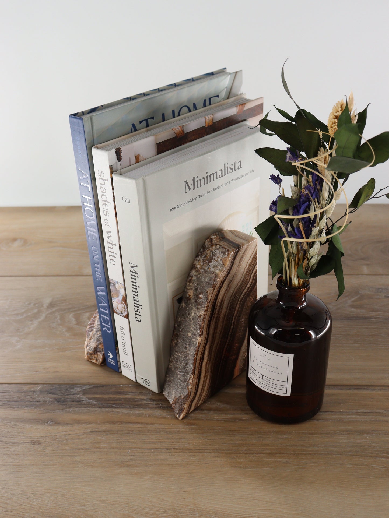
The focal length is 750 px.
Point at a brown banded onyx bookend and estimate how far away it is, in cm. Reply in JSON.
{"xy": [213, 320], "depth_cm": 77.7}
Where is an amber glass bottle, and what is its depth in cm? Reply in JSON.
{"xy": [287, 354], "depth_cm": 72.6}
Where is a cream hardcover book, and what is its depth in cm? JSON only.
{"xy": [129, 157], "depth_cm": 73.0}
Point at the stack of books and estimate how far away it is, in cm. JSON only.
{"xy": [163, 203], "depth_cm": 73.2}
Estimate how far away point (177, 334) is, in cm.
79.2
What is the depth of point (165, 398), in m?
0.811
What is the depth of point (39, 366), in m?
0.862
